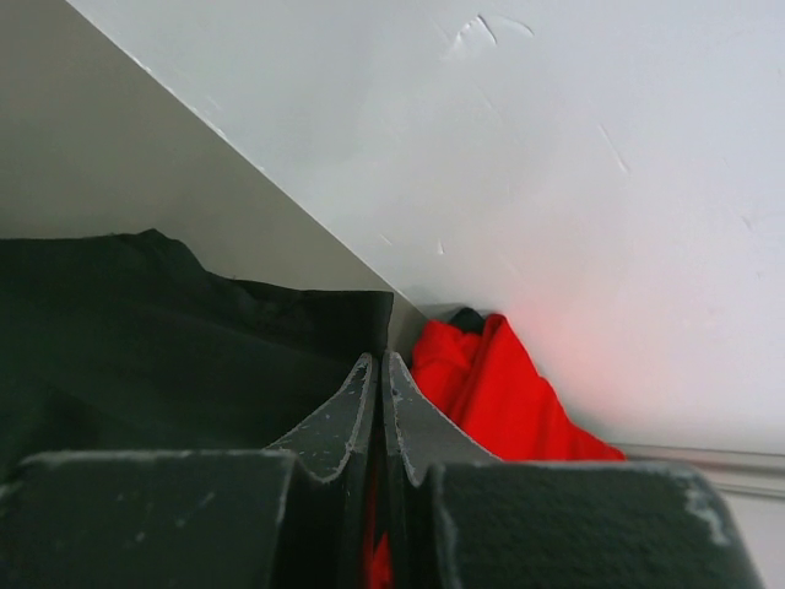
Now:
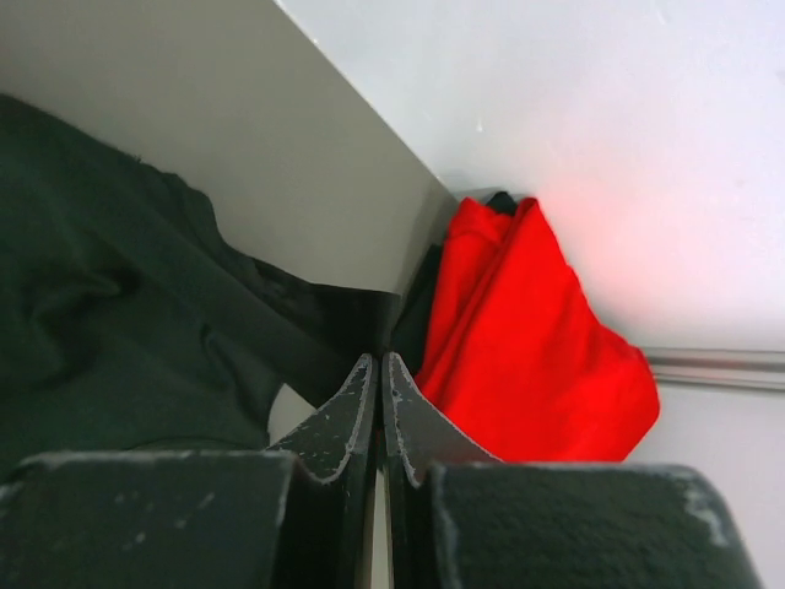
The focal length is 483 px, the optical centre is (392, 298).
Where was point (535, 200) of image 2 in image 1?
[502, 316]
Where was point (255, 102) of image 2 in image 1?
[198, 243]
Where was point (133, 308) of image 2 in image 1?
hidden
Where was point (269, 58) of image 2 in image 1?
[213, 194]
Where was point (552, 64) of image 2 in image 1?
[512, 201]
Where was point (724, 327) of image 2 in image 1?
[703, 430]
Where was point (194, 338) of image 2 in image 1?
hidden
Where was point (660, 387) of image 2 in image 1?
hidden
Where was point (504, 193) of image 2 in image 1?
[470, 309]
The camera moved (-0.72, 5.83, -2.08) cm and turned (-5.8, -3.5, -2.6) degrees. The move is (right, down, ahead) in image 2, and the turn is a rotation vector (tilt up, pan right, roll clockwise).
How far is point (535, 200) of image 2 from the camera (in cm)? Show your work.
Match in image 1: (502, 316)
Lens distortion: small
Without the rotation = (502, 316) rotated by (5.8, 3.5, 2.6) degrees = (534, 273)
Shift in y = 273 - 200 = 73 px
Pixels from centre = 273 - 298 = -25 px
Depth = (focal length * move down - pixels from centre * move ahead) / shift = (483 * 5.83 - (-25) * (-2.08)) / 73 = (2815.89 - 52) / 73 = 2763.89 / 73 = 37.9 cm
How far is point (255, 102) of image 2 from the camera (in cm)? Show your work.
Match in image 1: (198, 243)
Lens distortion: small
Without the rotation = (198, 243) rotated by (5.8, 3.5, 2.6) degrees = (232, 186)
Shift in y = 186 - 102 = 84 px
Pixels from centre = 186 - 298 = -112 px
Depth = (focal length * move down - pixels from centre * move ahead) / shift = (483 * 5.83 - (-112) * (-2.08)) / 84 = (2815.89 - 232.96) / 84 = 2582.93 / 84 = 30.7 cm
